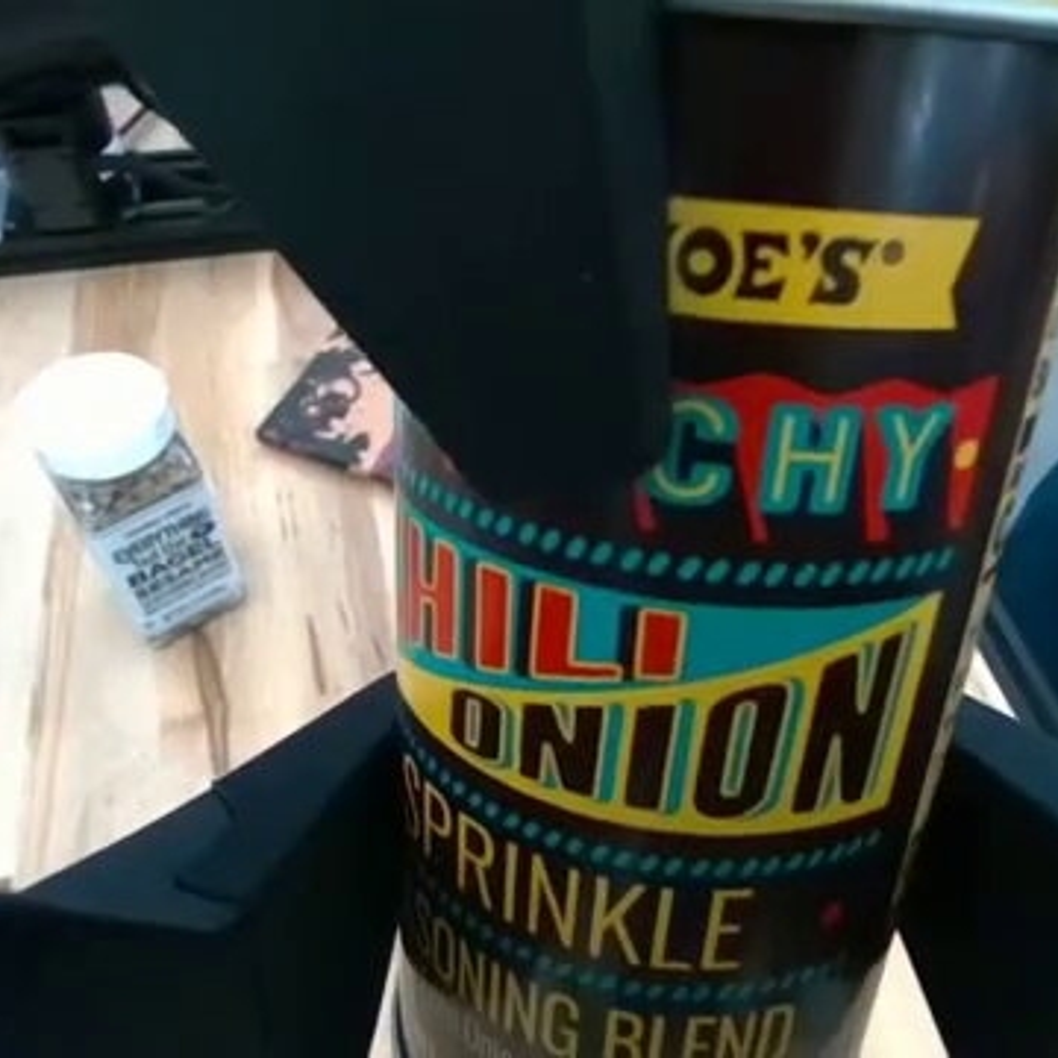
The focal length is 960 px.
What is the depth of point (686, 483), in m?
0.059
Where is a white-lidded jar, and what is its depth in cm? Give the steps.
Location: (95, 412)
Opposite edges: (78, 519), (194, 456)
Size in the image = √((194 − 78)² + (519 − 456)²) = 132 px
Physical size ≈ 4.1 cm
Distance from the camera = focal length × physical size ÷ size in the image = 960 × 4.1 ÷ 132 = 29.8 cm
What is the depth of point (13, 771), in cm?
33.4
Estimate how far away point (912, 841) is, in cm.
8.0
